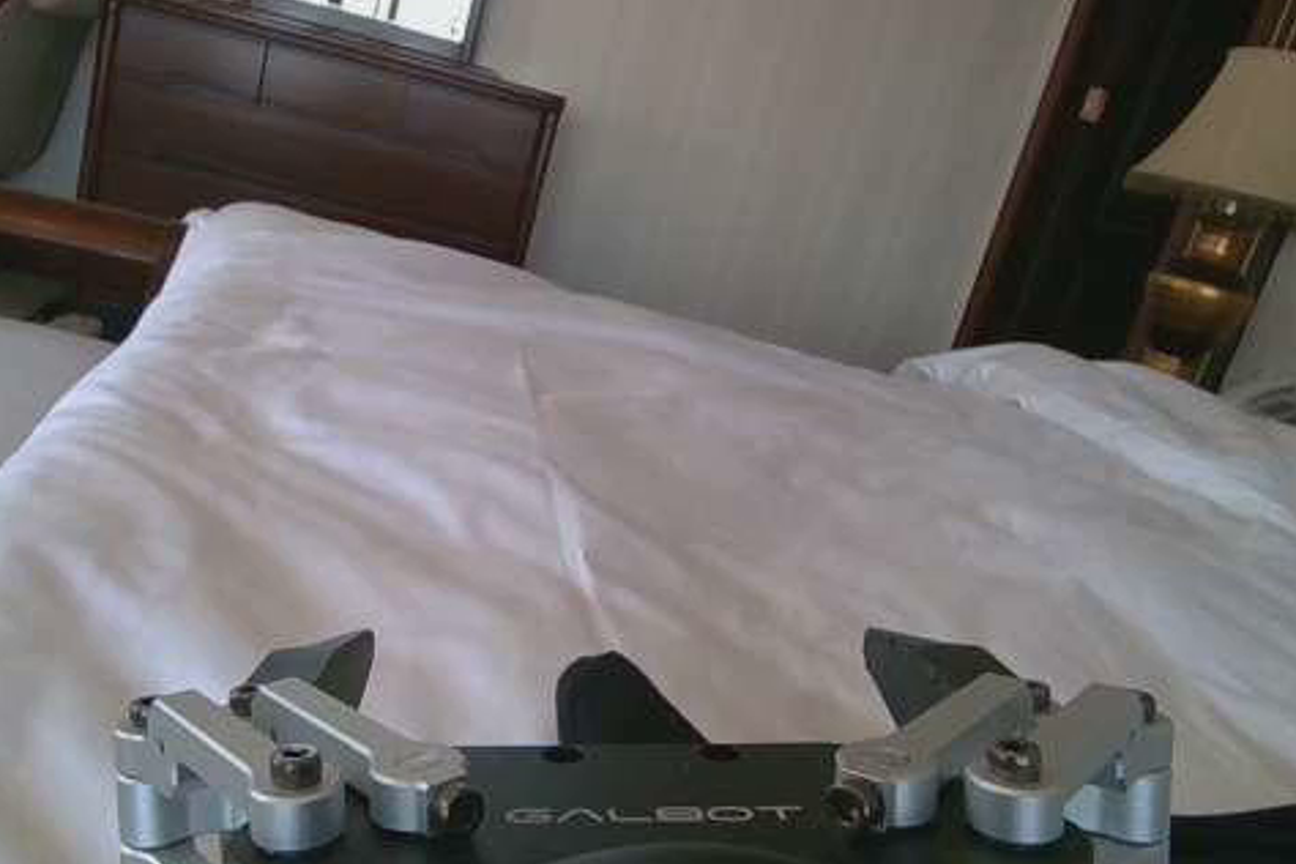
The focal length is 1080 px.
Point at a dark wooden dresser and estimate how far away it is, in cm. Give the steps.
Position in the image: (220, 102)
Opposite edges: (94, 90), (543, 173)
Span in the image = sqrt((543 - 94)**2 + (173 - 90)**2) = 457 px
Actual span ~ 112.9 cm
Depth = focal length * actual span / span in the image = 1080 * 112.9 / 457 = 266.8 cm
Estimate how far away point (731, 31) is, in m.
3.272
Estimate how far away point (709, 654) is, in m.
0.486
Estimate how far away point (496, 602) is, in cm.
48.5
